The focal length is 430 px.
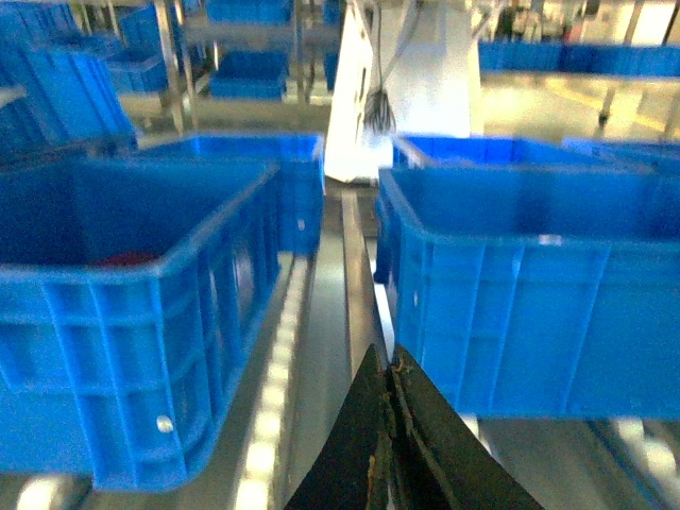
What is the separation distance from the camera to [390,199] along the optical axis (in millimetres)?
401

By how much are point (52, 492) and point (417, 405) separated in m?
0.335

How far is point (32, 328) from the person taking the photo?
23.9 cm

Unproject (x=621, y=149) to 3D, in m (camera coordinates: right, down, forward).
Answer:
(0.552, -0.236, 0.868)

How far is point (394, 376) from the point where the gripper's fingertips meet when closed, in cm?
1.4

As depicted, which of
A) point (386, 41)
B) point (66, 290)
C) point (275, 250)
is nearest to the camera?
point (66, 290)

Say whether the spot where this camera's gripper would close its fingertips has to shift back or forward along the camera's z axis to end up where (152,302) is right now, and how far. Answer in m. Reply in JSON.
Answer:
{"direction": "forward", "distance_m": 0.137}

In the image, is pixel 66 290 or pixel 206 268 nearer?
pixel 66 290

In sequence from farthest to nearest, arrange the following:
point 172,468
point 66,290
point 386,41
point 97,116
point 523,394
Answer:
point 386,41 > point 97,116 > point 523,394 > point 172,468 > point 66,290

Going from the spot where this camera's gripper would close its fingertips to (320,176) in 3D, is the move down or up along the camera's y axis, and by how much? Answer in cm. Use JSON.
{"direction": "up", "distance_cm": 16.9}

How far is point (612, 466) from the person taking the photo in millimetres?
355

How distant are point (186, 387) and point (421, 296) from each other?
6.87 inches

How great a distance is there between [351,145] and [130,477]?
3.905 feet

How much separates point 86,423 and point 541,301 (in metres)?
0.312

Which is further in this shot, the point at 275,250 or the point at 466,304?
the point at 275,250

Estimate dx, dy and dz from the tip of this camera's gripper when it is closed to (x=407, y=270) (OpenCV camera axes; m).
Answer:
(0.036, -0.018, 0.237)

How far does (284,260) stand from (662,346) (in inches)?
20.13

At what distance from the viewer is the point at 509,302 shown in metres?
0.312

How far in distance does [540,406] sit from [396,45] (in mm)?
1155

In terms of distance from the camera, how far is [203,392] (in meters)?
0.300

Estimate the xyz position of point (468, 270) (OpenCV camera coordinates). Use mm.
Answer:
(83, 4, 303)

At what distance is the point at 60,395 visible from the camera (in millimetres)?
256

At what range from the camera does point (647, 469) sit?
1.084 ft

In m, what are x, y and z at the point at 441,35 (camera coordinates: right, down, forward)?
(0.263, -0.662, 1.230)

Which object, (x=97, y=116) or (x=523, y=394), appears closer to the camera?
(x=523, y=394)

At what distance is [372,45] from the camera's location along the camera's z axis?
1224 mm

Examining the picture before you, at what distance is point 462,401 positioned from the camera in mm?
349
